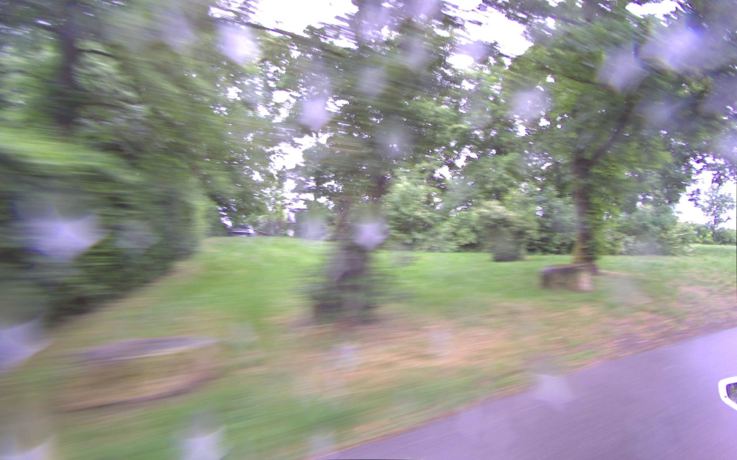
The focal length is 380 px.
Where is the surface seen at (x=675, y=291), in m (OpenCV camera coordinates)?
(5.99, 1.11, 7.46)

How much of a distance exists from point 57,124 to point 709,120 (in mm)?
15480

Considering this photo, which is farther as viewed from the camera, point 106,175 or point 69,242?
point 106,175

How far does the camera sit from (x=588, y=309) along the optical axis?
611 cm

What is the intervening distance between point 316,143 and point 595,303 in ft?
18.6

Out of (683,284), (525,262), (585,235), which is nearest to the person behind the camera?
(683,284)

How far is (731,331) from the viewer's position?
579 centimetres

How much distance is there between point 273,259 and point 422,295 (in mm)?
6480

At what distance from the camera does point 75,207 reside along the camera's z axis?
17.5 feet

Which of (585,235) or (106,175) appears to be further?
(585,235)

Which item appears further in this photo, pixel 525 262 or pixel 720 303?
pixel 525 262

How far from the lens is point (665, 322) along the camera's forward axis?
20.5 feet

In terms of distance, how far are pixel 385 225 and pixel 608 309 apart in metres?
12.3

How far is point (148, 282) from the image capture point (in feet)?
27.5

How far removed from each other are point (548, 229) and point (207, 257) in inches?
525

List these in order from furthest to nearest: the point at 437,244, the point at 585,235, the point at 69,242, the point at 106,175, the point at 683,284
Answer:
the point at 437,244 > the point at 585,235 > the point at 683,284 > the point at 106,175 > the point at 69,242

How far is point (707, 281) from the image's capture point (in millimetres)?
8478

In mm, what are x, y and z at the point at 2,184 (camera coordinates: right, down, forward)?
(-3726, -470, 3818)

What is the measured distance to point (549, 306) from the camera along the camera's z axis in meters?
6.11

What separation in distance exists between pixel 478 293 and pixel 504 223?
6.53 meters

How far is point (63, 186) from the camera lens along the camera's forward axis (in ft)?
16.8

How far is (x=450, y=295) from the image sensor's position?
257 inches

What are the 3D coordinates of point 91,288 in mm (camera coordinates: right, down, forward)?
(-4439, 857, 6006)
